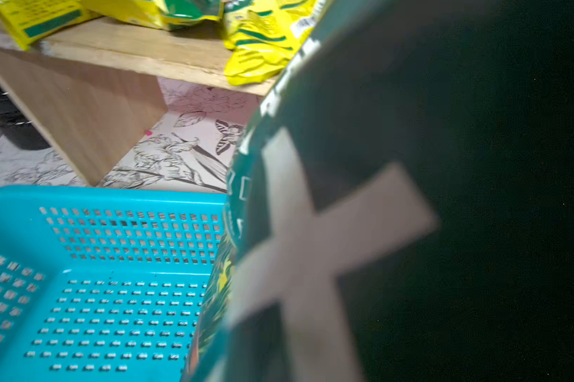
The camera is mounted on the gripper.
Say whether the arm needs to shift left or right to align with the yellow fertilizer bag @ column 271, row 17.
left
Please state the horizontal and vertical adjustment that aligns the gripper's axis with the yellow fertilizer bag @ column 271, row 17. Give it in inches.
left 0.9, up 4.0
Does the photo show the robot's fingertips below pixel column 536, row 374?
no
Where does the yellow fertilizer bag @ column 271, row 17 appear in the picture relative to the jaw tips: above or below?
above
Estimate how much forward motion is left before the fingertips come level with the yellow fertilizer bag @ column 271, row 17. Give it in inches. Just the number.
6.3
